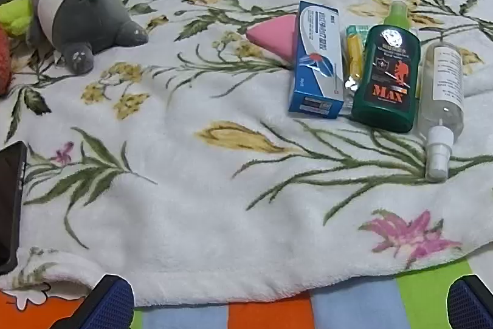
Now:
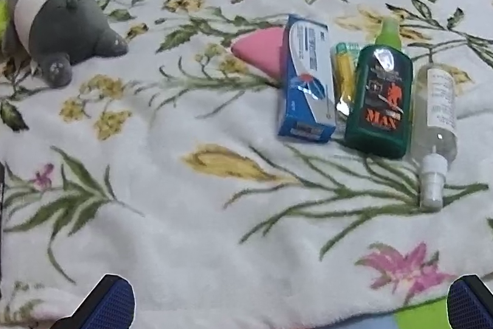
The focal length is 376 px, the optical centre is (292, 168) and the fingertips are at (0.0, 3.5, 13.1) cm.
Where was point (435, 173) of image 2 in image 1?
[441, 144]
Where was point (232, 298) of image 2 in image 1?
[236, 261]
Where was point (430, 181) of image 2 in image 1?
[435, 152]
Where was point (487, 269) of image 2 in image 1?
[491, 237]
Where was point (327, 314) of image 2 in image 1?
[328, 276]
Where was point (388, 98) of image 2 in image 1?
[395, 74]
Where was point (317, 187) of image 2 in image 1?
[324, 157]
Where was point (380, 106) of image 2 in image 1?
[387, 82]
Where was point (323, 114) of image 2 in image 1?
[331, 90]
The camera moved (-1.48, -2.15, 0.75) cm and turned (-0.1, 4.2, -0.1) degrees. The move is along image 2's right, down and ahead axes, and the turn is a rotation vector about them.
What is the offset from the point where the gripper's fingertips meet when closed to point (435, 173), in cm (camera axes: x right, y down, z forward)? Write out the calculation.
Same point in image 1: (441, 144)
Lens distortion: small
Without the rotation = (441, 144) rotated by (0.1, -4.2, 0.1) degrees = (410, 144)
Disparity in y = 144 - 173 = -29 px
Pixels from centre = 144 - 168 = -24 px
Depth = (focal length * move down - pixels from centre * move ahead) / disparity = (376 * (-2.15) - (-24) * 0.75) / (-29) = (-808.4 - (-18)) / (-29) = -790.4 / (-29) = 27.3 cm
Right of the camera ~ 11.0 cm
Down from the camera ~ 0.4 cm
Offset = (right, down, depth) - fingertips = (11.0, 0.4, 27.3) - (0.0, 3.5, 13.1) = (11.0, -3.1, 14.2) cm
Would closing now pinch that exact spot? no
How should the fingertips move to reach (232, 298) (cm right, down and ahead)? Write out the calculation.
Same point in image 1: (236, 261)
Lens distortion: too large to triangulate
Estimated depth ~ 21.3 cm
Right of the camera ~ -3.6 cm
Down from the camera ~ 7.8 cm
Offset = (right, down, depth) - fingertips = (-3.6, 7.8, 21.3) - (0.0, 3.5, 13.1) = (-3.6, 4.3, 8.2) cm
Would closing now pinch that exact spot? no
